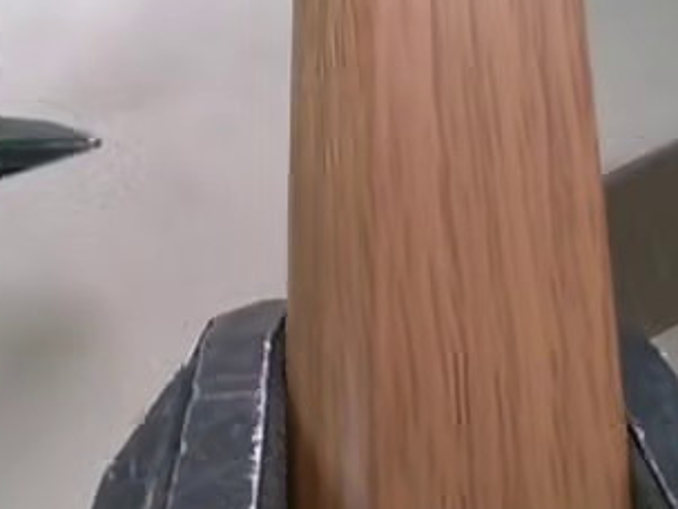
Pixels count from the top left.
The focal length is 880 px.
(1) delta depth the spot at column 14, row 362 vs the spot at column 616, row 387?
A: 208 millimeters
B: 316 millimeters
Solution: A
(2) Can you measure the spot at column 589, row 329 to the spot at column 14, row 362?
A: 242 millimeters
B: 384 millimeters
Solution: A
(3) How far away from the viewer does the spot at column 589, row 329 sit?
A: 115 millimeters
B: 68 millimeters
C: 192 millimeters
D: 322 millimeters
Solution: B
(4) How far back from the lens is the spot at column 344, row 400?
A: 125 millimeters
B: 239 millimeters
C: 66 millimeters
D: 35 millimeters
Solution: C
(5) please estimate depth for the spot at column 469, row 83
A: 74 millimeters
B: 34 millimeters
Solution: A
